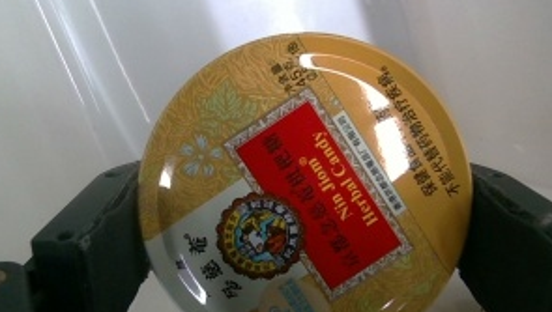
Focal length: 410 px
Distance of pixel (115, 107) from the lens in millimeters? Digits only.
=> 177
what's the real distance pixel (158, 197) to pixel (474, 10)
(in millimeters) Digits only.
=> 177
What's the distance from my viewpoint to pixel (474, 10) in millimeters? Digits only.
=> 188
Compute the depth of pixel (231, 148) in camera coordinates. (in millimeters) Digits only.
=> 71
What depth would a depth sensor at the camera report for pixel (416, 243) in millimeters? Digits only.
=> 76
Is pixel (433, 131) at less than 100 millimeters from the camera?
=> yep
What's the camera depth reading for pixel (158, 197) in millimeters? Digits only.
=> 73
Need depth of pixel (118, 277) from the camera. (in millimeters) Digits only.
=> 72
